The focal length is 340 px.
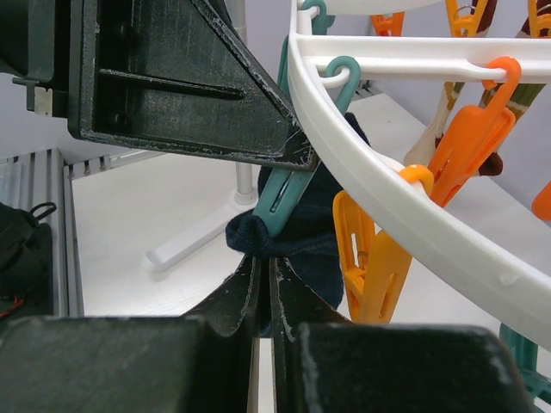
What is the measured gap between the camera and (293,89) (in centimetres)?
11.7

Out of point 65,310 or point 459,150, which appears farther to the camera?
point 65,310

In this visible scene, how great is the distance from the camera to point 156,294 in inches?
18.39

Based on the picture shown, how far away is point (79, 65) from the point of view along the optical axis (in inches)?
4.44

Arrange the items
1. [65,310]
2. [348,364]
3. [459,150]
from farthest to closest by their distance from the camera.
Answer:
[65,310], [459,150], [348,364]

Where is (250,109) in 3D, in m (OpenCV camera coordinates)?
(-0.009, -0.037, 0.126)

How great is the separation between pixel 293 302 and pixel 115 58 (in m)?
0.102

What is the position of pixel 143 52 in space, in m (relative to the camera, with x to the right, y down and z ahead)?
(-0.048, -0.057, 0.121)

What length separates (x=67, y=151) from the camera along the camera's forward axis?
0.679 metres

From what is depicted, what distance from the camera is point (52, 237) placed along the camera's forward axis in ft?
1.720

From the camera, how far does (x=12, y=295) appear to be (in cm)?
44.8

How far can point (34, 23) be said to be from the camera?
0.111 meters

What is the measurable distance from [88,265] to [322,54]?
503 millimetres

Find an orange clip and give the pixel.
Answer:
(371,258)

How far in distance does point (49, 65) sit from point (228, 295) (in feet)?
0.319

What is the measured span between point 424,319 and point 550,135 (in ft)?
1.192

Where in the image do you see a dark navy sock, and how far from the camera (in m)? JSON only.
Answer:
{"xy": [310, 228], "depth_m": 0.144}

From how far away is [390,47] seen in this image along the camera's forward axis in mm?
115

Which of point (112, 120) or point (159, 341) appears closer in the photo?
point (159, 341)
